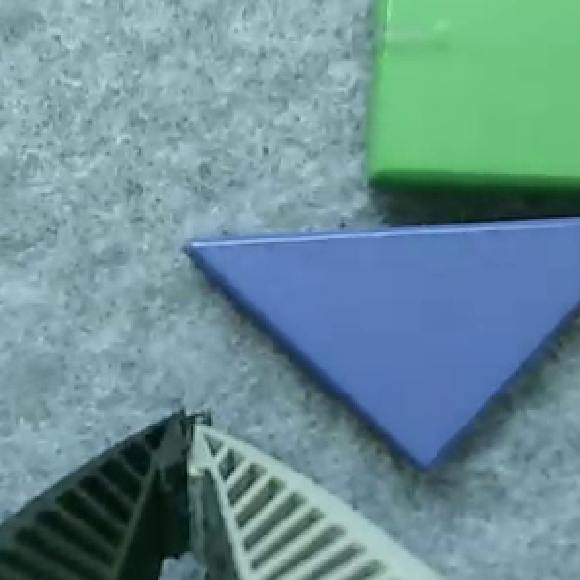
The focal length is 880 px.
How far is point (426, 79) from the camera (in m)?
0.118
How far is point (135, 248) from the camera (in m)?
0.130
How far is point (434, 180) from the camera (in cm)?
11.8
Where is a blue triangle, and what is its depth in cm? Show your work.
Position in the image: (430, 313)
Endpoints: (418, 227), (432, 461)
Apparent size = √((432 - 418)² + (461 - 227)²) = 234 px
Real size ≈ 3.1 cm
Distance = focal length · real size / apparent size = 880 · 3.1 / 234 = 11.7 cm
